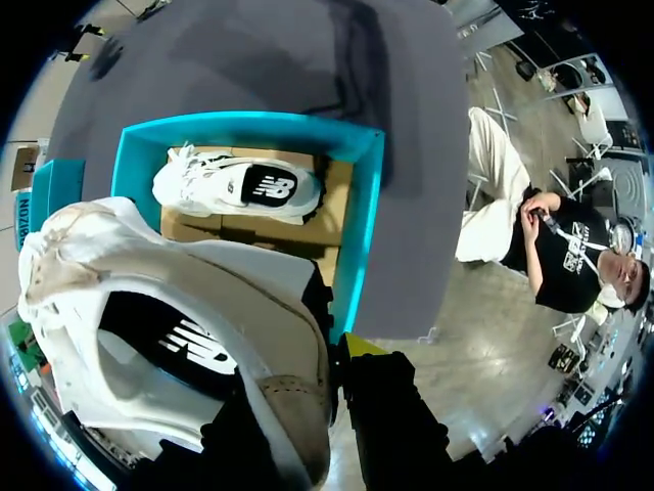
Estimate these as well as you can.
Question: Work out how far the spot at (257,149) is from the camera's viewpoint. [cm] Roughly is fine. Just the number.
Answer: 32

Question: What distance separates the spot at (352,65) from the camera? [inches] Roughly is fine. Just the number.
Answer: 12

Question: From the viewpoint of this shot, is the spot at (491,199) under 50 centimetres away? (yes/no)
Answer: No.

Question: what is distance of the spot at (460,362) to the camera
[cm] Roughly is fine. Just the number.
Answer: 143

